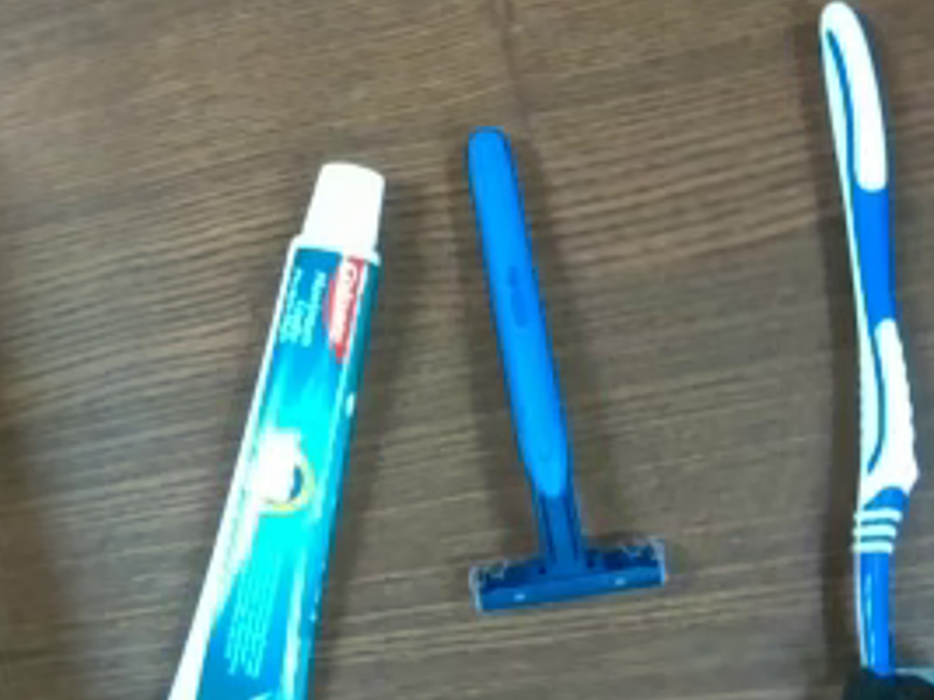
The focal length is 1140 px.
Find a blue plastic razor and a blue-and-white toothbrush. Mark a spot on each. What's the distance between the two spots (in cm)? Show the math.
Blue plastic razor: at (582, 568), depth ≈ 24.7 cm
Blue-and-white toothbrush: at (855, 82), depth ≈ 26.4 cm
Difference in the image plane ≈ 12.9 cm
Depth difference = 26.4 - 24.7 = 1.7 cm
Straight-line distance = √(difference in the image plane² + depth difference²) = √(12.9² + 1.7²) = 13.0 cm
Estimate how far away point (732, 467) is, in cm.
25.9
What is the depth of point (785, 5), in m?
0.284
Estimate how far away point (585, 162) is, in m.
0.283
